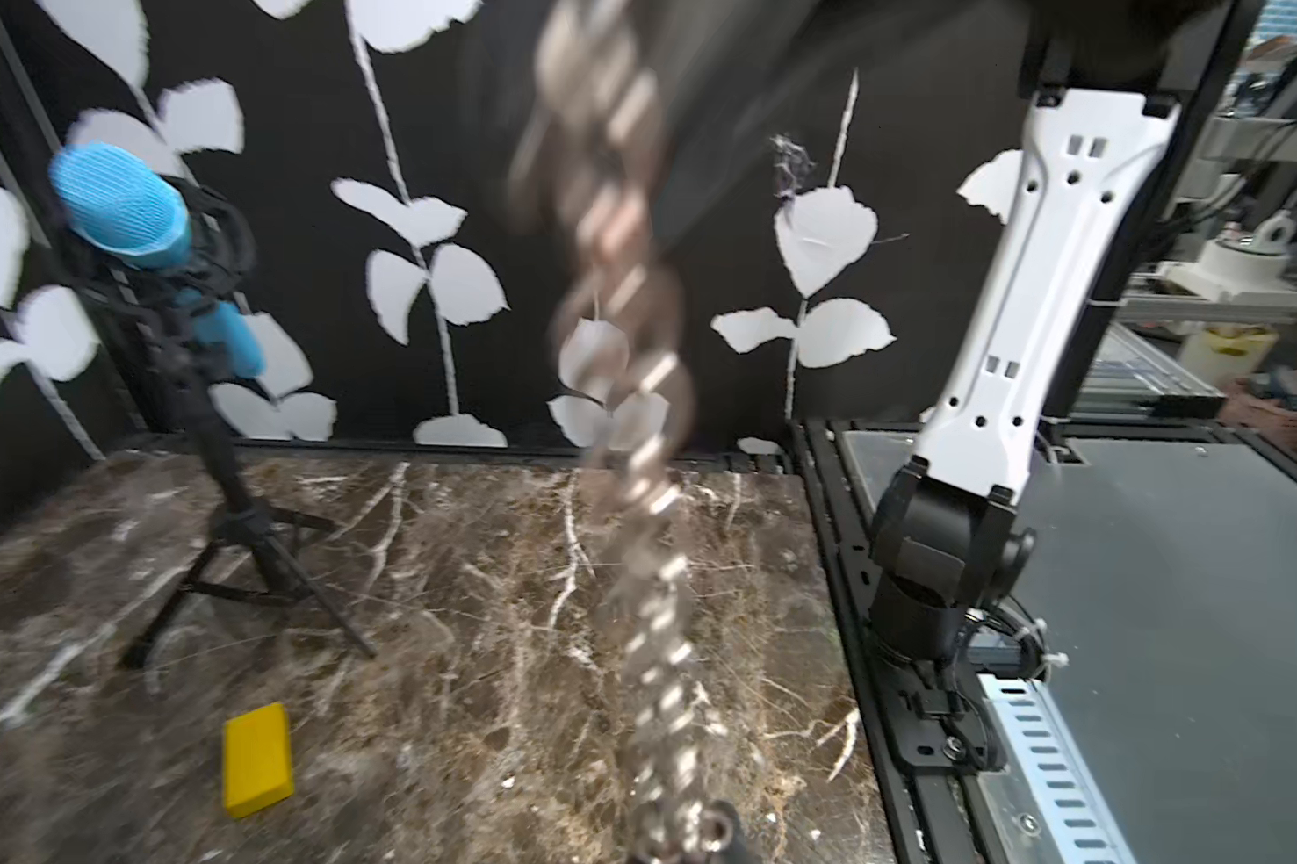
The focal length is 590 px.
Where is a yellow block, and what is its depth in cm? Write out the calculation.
Location: (258, 757)
Edges: (251, 711), (260, 810)
Size in pixels = sqrt((260 - 251)^2 + (810 - 711)^2) = 99 px
Physical size: about 5.9 cm
Distance = focal length * physical size / size in pixels = 590 * 5.9 / 99 = 35.2 cm
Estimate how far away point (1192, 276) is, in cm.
104.9
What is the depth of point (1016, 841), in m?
0.347
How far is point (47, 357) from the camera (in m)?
0.570
